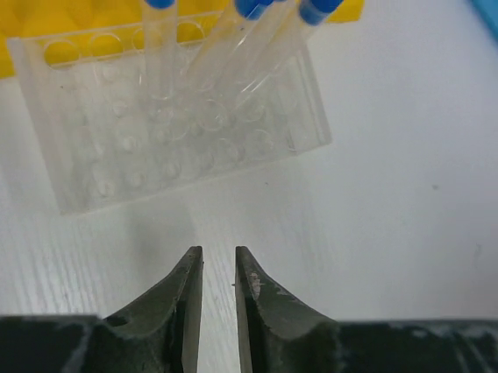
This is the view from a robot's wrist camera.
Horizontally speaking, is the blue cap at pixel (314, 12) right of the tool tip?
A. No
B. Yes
B
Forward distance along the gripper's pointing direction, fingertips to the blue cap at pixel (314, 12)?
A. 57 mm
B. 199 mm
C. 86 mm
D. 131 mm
A
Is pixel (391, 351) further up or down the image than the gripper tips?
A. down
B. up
A
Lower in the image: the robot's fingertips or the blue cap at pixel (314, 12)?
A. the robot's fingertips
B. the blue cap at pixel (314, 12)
A
